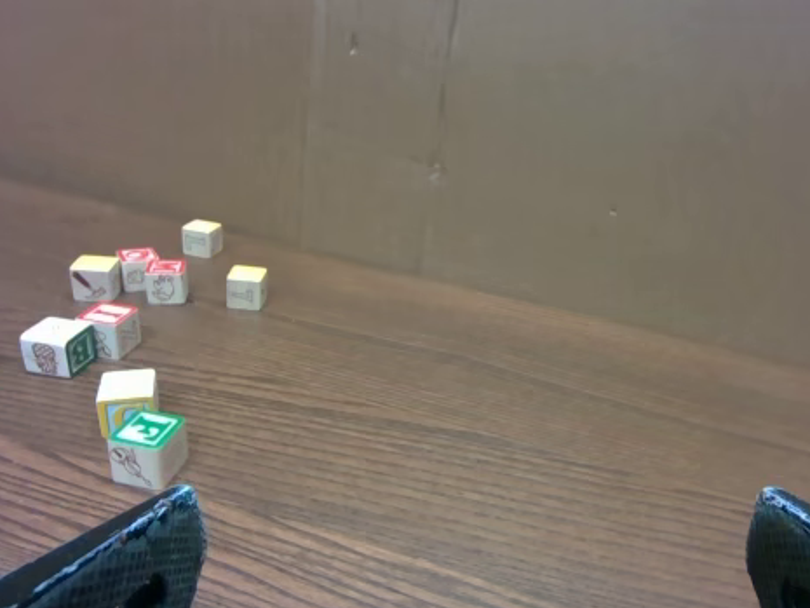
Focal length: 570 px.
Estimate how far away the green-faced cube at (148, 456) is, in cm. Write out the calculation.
True span ≈ 4.2 cm
Edge pixels: (148, 412), (148, 488)
Apparent span = 488 - 412 = 76 px
Depth = focal length * true span / apparent span = 570 * 4.2 / 76 = 31.5 cm
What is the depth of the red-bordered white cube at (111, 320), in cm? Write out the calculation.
True span ≈ 4.1 cm
Edge pixels: (102, 303), (128, 353)
Apparent span = sqrt((128 - 102)^2 + (353 - 303)^2) = 56 px
Depth = focal length * true span / apparent span = 570 * 4.1 / 56 = 41.7 cm
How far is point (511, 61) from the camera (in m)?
0.543
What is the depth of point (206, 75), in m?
0.614
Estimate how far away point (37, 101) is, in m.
0.680
